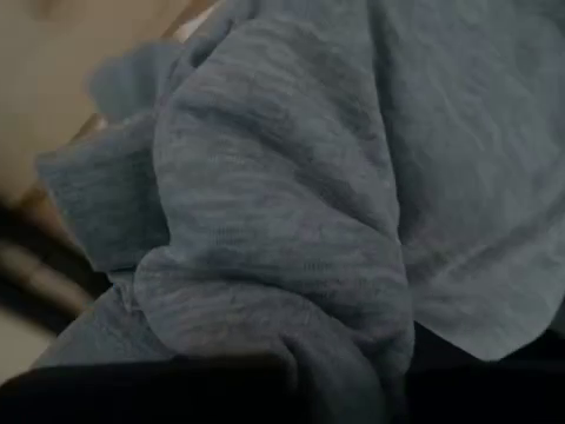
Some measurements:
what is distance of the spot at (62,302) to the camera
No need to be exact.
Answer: 339 millimetres.
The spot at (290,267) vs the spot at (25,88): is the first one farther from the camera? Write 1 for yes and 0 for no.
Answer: 0
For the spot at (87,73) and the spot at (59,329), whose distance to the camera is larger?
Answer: The spot at (59,329).
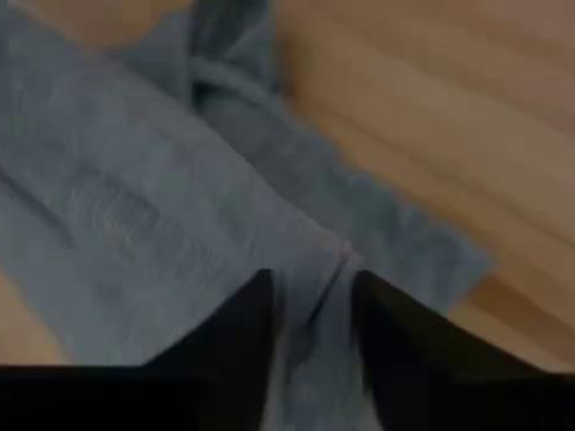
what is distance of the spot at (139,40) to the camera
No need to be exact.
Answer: 219 millimetres.
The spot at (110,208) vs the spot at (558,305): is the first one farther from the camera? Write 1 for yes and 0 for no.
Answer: 1
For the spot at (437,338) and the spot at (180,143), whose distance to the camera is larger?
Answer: The spot at (180,143).
